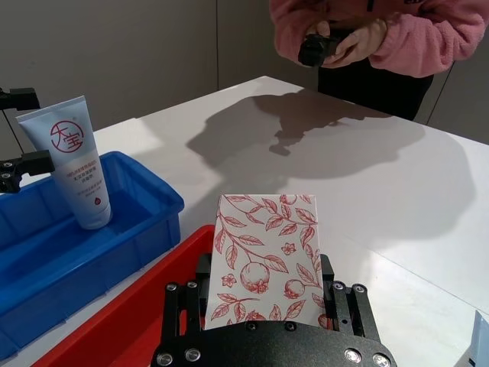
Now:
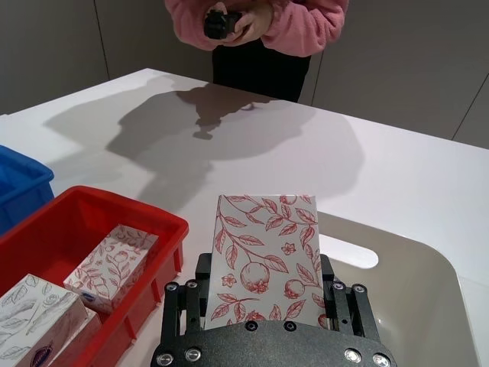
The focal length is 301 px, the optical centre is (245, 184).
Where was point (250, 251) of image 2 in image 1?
moved
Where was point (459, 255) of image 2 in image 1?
out of view
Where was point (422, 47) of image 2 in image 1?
out of view
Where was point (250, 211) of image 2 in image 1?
moved
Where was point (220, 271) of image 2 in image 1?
moved
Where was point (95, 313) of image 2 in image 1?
out of view
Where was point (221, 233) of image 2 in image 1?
moved
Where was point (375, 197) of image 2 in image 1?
out of view
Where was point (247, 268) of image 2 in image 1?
moved
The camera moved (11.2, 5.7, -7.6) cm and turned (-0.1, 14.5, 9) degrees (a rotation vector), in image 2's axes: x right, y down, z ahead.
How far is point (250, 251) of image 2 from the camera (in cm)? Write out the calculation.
Same point in image 1: it moved, so can't triangulate
Depth ~ 15.0 cm
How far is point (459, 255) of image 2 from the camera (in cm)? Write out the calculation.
Same point in image 1: out of view, so can't triangulate
Depth ~ 45.7 cm
